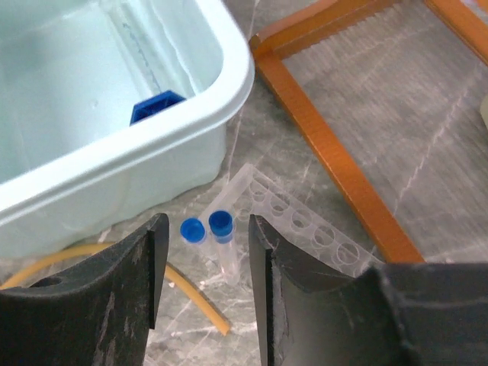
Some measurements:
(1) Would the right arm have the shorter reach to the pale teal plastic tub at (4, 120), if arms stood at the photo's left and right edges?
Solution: no
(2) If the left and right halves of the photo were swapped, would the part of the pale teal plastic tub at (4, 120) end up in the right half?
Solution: yes
